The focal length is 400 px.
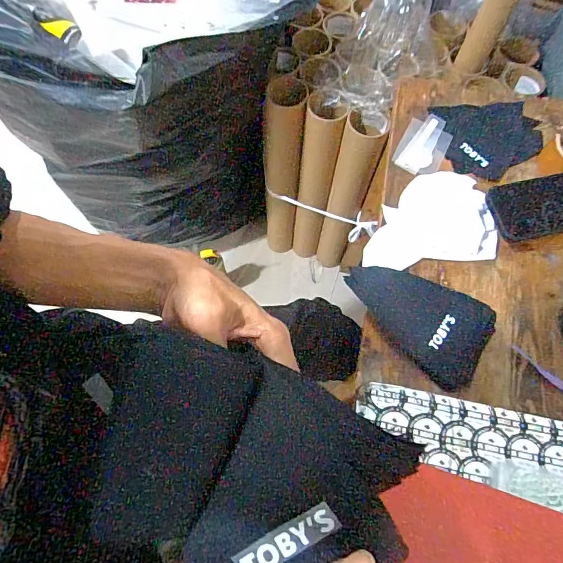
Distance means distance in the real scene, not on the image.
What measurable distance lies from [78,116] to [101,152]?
78mm

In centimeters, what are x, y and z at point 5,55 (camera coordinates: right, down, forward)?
(-43.2, -35.3, 62.3)

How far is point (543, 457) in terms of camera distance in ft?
1.328

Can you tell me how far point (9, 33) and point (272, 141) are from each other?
478 mm

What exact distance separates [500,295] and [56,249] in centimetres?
51.1

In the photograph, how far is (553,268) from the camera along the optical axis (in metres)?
0.541

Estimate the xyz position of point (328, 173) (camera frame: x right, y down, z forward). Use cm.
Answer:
(10.8, -24.5, 90.4)

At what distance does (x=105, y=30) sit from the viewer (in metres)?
0.663

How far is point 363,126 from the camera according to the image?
0.815 meters

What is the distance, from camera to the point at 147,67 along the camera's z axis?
547mm

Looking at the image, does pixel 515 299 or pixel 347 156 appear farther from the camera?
pixel 347 156

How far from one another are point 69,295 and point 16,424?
0.104m

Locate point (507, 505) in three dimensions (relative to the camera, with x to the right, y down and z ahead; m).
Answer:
(0.159, 0.158, 0.280)

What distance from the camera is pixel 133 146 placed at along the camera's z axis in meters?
0.673

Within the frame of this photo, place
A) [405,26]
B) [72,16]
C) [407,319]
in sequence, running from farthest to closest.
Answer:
[405,26], [72,16], [407,319]

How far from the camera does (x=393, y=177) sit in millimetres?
593

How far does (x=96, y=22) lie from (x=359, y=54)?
476mm

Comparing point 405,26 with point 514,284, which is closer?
point 514,284

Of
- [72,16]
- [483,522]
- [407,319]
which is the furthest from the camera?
[72,16]

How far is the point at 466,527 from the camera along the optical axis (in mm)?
272

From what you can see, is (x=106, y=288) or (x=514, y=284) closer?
(x=106, y=288)

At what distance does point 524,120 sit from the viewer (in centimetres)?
64.8

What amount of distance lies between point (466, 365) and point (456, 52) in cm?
69.8
